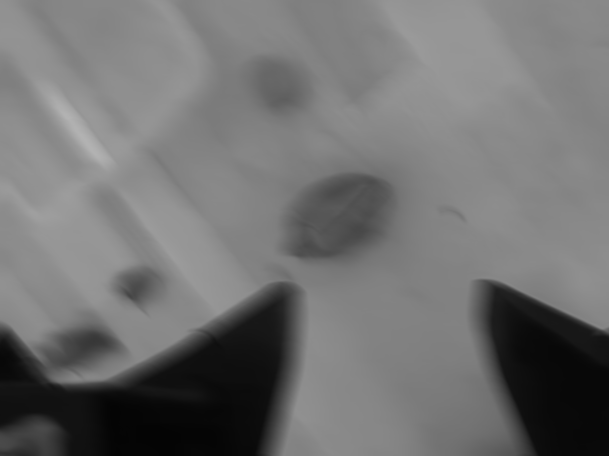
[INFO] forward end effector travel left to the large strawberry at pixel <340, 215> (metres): 0.13
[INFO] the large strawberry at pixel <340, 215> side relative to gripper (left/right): left
